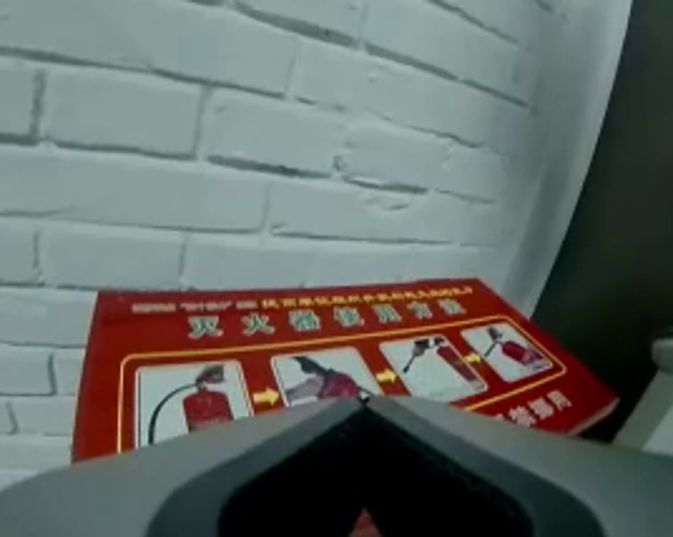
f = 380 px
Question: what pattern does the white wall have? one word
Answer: Brick

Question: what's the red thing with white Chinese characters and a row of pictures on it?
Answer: It's a fire extinguisher instruction sign or box.

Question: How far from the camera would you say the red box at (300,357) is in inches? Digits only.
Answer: 9.6

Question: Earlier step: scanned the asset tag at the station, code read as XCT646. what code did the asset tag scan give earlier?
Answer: The asset tag scan gave XCT646.

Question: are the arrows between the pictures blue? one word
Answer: No

